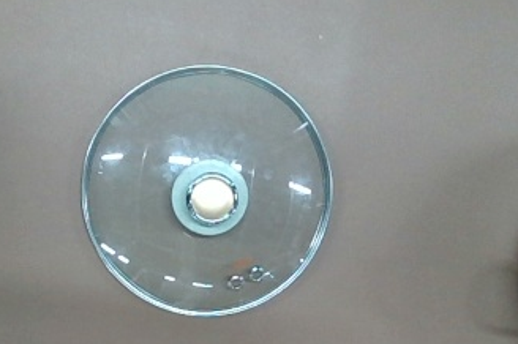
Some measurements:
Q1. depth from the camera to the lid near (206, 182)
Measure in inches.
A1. 21.7

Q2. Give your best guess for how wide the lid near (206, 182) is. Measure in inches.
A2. 9.4

